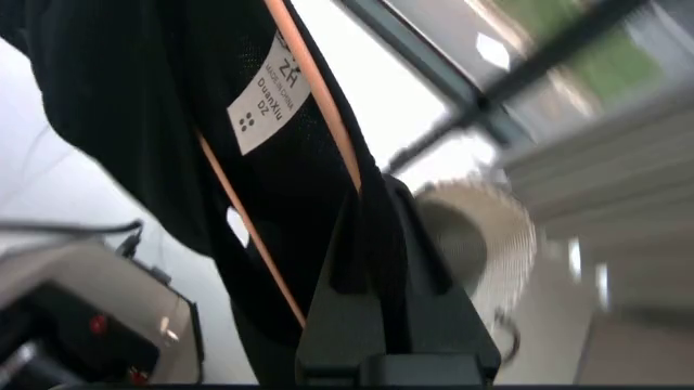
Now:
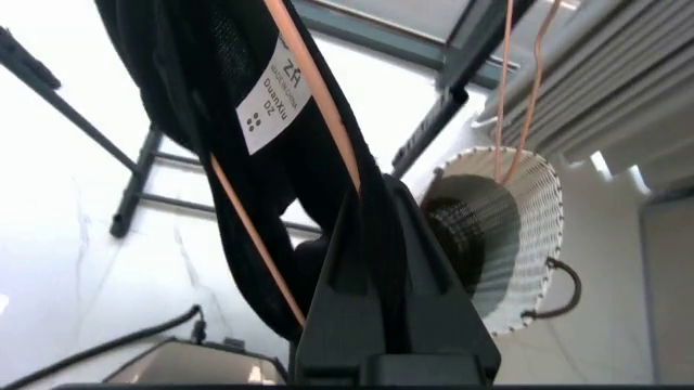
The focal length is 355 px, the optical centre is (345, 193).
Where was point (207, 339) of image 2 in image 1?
[136, 256]
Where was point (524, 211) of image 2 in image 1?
[492, 262]
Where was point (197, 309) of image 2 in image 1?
[138, 225]
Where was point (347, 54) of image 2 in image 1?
[384, 58]
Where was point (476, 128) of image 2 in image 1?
[476, 176]
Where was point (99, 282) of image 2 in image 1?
[53, 160]
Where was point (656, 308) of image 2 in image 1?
out of view
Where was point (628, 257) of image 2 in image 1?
[566, 353]
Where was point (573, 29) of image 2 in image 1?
[600, 115]
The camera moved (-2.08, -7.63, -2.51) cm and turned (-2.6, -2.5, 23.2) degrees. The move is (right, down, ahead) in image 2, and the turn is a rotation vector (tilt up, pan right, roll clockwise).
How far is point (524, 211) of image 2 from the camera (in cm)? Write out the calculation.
Match in image 1: (492, 262)
Lens distortion: small
With the camera's turn undone = (492, 262) rotated by (2.6, 2.5, -23.2) degrees = (522, 180)
Shift in y = 180 - 211 = -31 px
Pixels from centre = 180 - 193 = -13 px
Depth = (focal length * move down - pixels from centre * move ahead) / shift = (355 * (-7.63) - (-13) * (-2.51)) / (-31) = (-2708.65 - 32.63) / (-31) = -2741.28 / (-31) = 88.4 cm
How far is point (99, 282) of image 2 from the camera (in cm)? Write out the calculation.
Match in image 1: (53, 160)
Lens distortion: small
With the camera's turn undone = (53, 160) rotated by (2.6, 2.5, -23.2) degrees = (85, 256)
Shift in y = 256 - 282 = -26 px
Pixels from centre = 256 - 193 = 63 px
Depth = (focal length * move down - pixels from centre * move ahead) / shift = (355 * (-7.63) - 63 * (-2.51)) / (-26) = (-2708.65 - (-158.13)) / (-26) = -2550.52 / (-26) = 98.1 cm
